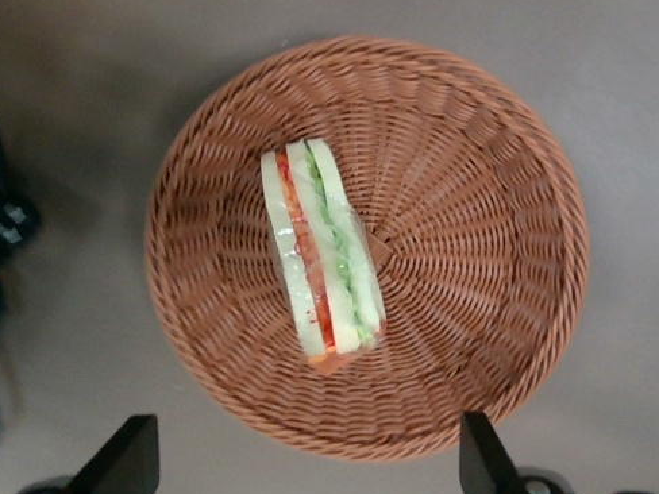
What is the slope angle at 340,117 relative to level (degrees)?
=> 7
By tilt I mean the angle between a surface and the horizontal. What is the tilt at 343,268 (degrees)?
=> 46
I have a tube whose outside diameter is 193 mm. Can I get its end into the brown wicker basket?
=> Yes
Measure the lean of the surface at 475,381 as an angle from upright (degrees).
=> 31
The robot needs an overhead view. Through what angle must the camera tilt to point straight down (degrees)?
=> 17
